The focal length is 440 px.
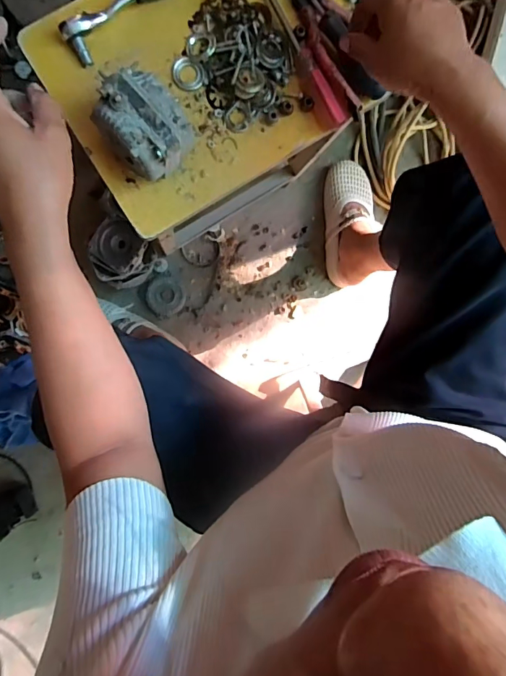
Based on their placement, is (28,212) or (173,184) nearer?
(28,212)

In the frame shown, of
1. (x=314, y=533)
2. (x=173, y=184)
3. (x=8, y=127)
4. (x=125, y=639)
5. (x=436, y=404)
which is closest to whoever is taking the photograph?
(x=125, y=639)

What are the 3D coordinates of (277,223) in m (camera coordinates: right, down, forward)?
(0.052, -0.240, 0.928)

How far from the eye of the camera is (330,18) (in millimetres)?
464

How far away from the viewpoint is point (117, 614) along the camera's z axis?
9.87 inches

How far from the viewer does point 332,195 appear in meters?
0.911

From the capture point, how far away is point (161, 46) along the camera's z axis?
466mm

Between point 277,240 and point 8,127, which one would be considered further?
point 277,240

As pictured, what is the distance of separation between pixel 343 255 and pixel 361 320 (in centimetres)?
14.0

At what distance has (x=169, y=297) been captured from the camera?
89.1 cm

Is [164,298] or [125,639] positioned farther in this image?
[164,298]

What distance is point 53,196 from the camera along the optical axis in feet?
1.107

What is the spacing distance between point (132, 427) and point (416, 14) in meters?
0.416

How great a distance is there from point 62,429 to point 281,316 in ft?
2.055

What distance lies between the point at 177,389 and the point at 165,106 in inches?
10.96

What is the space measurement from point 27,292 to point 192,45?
31.7 centimetres

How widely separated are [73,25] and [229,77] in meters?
0.156

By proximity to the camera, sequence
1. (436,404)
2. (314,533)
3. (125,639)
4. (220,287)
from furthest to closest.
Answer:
1. (220,287)
2. (436,404)
3. (314,533)
4. (125,639)

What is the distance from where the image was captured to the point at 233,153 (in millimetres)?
483

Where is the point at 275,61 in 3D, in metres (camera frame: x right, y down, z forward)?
(0.024, -0.297, 0.474)

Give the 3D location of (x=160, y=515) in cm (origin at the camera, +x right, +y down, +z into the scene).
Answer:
(-7.1, 13.5, 33.6)

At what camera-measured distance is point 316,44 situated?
0.470 m

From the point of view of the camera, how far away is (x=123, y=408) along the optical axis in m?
0.383
